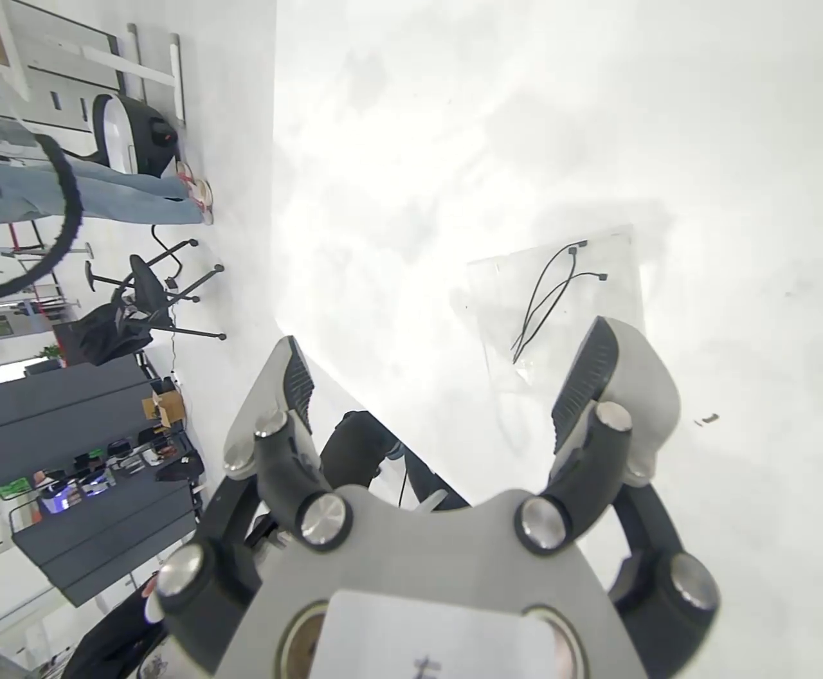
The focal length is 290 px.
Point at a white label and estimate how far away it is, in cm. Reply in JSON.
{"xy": [373, 635], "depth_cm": 4.7}
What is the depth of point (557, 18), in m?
0.168
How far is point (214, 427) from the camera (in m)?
3.180
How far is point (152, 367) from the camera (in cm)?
383.4
